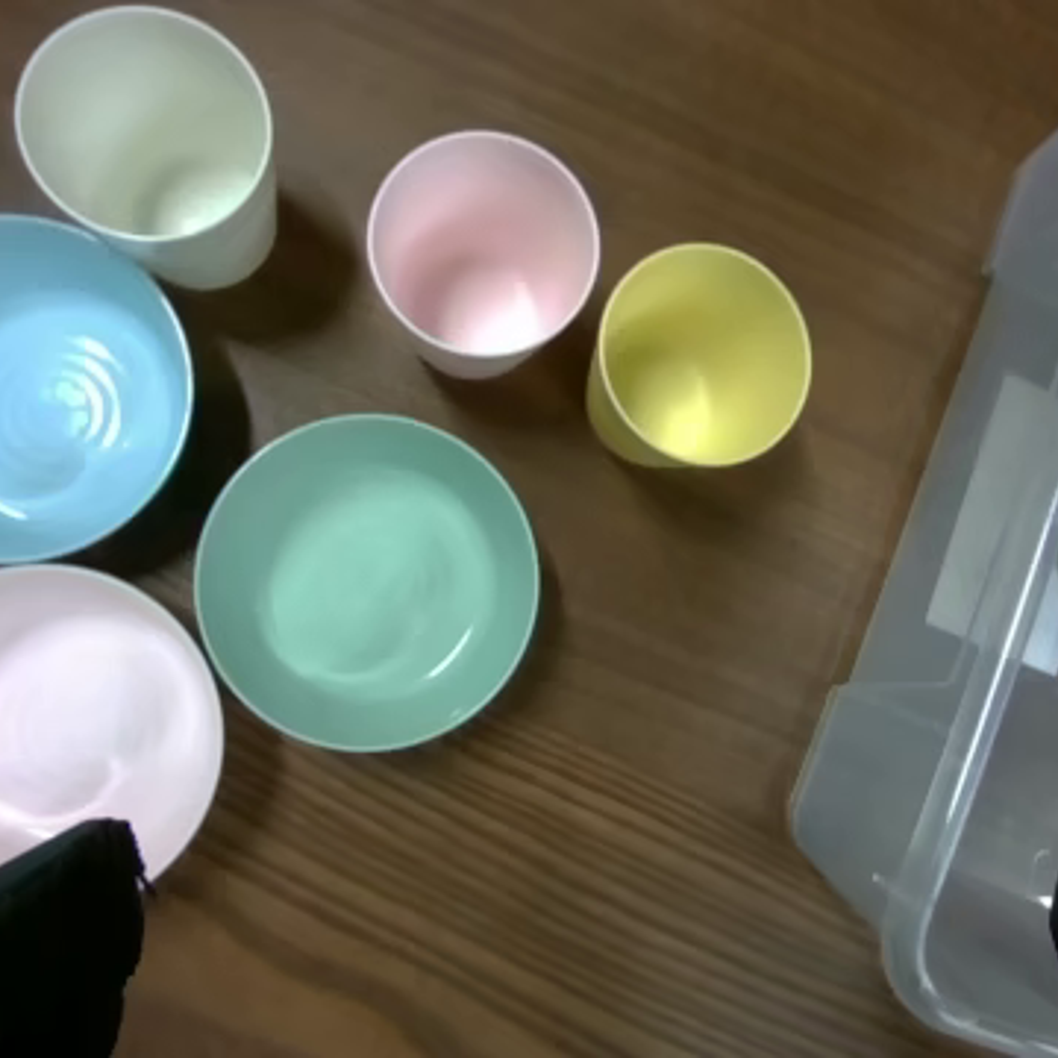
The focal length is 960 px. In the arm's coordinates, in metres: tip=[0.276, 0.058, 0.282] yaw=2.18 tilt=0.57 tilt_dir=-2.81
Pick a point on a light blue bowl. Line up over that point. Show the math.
Light blue bowl: pixel (4, 357)
Where the gripper would land: (473, 682)
Gap right in the image ~ -0.179 m
Gap up in the image ~ 0.120 m
Image right, in the arm's axes = (cos(yaw), sin(yaw)) = (cos(2.18), sin(2.18)) = (-0.572, 0.820)
Image up, in the arm's axes = (-sin(yaw), cos(yaw)) = (-0.820, -0.572)
Move = gap right * image right + gap up * image up = -0.179 * (-0.572, 0.820) + 0.120 * (-0.820, -0.572) = (0.004, -0.215) m
Goal = tip + move = (0.276, 0.058) + (0.004, -0.215) = (0.280, -0.157) m
Distance to move = sqrt(0.004**2 + (-0.215)**2) = 0.215 m
Lined up to begin with (within 0.02 m)? 0.215 >= 0.02, so no
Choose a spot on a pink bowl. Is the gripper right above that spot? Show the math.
Pink bowl: pixel (30, 721)
Where the gripper would land: (473, 682)
Gap right in the image ~ -0.163 m
Gap up in the image ~ -0.017 m
Image right, in the arm's axes = (cos(yaw), sin(yaw)) = (cos(2.18), sin(2.18)) = (-0.572, 0.820)
Image up, in the arm's axes = (-sin(yaw), cos(yaw)) = (-0.820, -0.572)
Move = gap right * image right + gap up * image up = -0.163 * (-0.572, 0.820) + (-0.017) * (-0.820, -0.572) = (0.107, -0.124) m
Goal = tip + move = (0.276, 0.058) + (0.107, -0.124) = (0.383, -0.066) m
Distance to move = sqrt(0.107**2 + (-0.124)**2) = 0.164 m
Lined up (within 0.02 m)? 0.164 >= 0.02, so no
